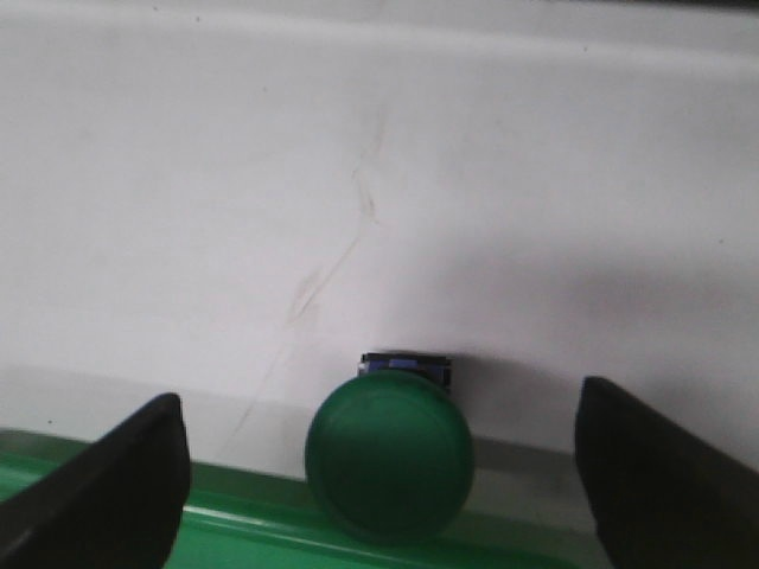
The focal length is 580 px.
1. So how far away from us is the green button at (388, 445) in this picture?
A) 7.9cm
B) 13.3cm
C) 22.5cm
B
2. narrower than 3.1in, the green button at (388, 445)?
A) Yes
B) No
A
